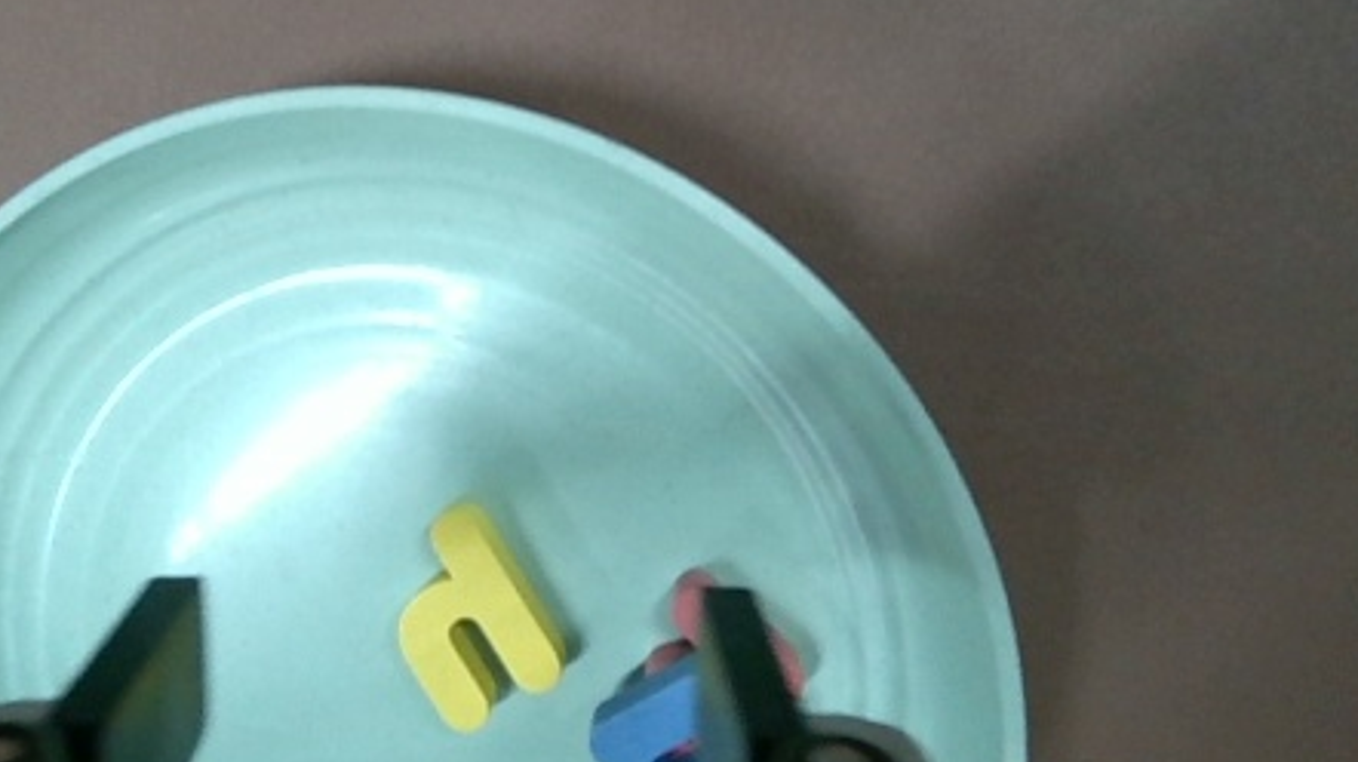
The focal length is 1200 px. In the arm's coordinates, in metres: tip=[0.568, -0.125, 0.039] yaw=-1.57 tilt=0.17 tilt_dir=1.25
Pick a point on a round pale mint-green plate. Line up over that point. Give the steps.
Round pale mint-green plate: pixel (287, 324)
Where the gripper would land: (497, 586)
Error right in the picture ≈ -0.037 m
Error up in the picture ≈ 0.044 m
Picture right, in the arm's axes = (cos(yaw), sin(yaw)) = (cos(-1.57), sin(-1.57)) = (0.001, -1.000)
Picture up, in the arm's axes = (-sin(yaw), cos(yaw)) = (1.000, 0.001)
Move = error right * picture right + error up * picture up = -0.037 * (0.001, -1.000) + 0.044 * (1.000, 0.001) = (0.044, 0.037) m
Goal = tip + move = (0.568, -0.125) + (0.044, 0.037) = (0.612, -0.088) m
Length of the move = sqrt(0.044^2 + 0.037^2) = 0.057 m
Lined up already (within 0.02 m)? 0.057 >= 0.02, so no
